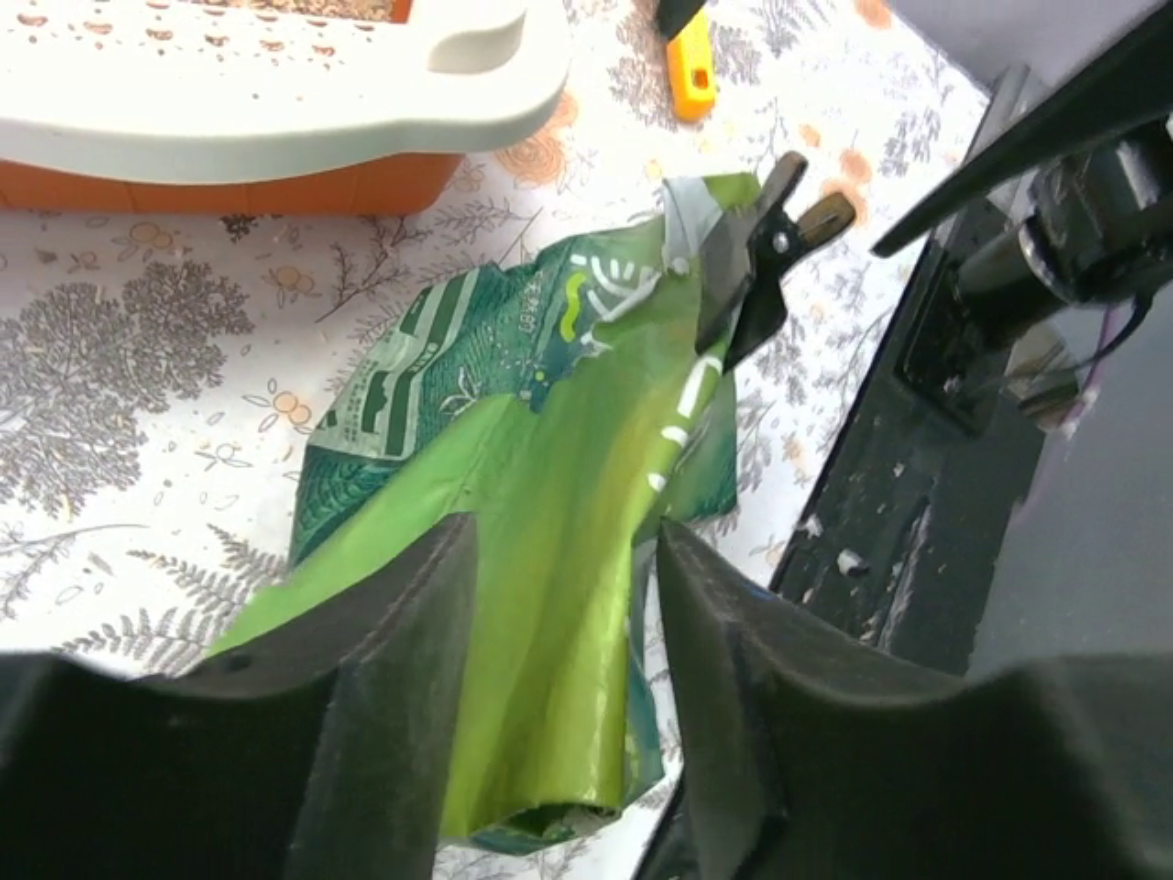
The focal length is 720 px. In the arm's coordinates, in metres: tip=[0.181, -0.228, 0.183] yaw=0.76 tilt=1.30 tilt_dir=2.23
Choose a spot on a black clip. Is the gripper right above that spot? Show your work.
Black clip: pixel (756, 266)
Where the gripper would land: (533, 558)
Gap right in the picture ~ 0.060 m
Gap up in the picture ~ 0.088 m
Picture right, in the arm's axes = (cos(yaw), sin(yaw)) = (cos(0.76), sin(0.76)) = (0.725, 0.689)
Picture up, in the arm's axes = (-sin(yaw), cos(yaw)) = (-0.689, 0.725)
Move = gap right * picture right + gap up * picture up = 0.060 * (0.725, 0.689) + 0.088 * (-0.689, 0.725) = (-0.017, 0.105) m
Goal = tip + move = (0.181, -0.228) + (-0.017, 0.105) = (0.164, -0.123) m
Length of the move = sqrt((-0.017)**2 + 0.105**2) = 0.106 m
Lined up (within 0.02 m)? 0.106 >= 0.02, so no
